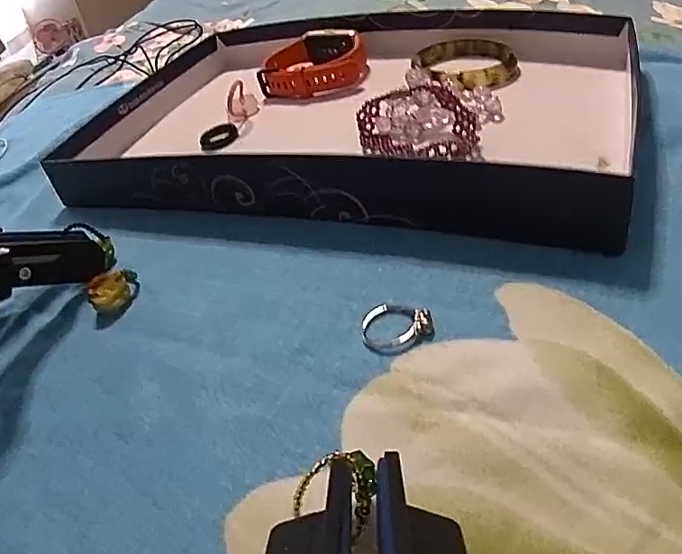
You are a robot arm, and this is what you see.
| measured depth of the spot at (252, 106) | 32.0 centimetres |
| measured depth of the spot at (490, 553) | 11.0 centimetres |
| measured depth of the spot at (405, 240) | 20.0 centimetres |
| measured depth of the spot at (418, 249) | 19.5 centimetres |
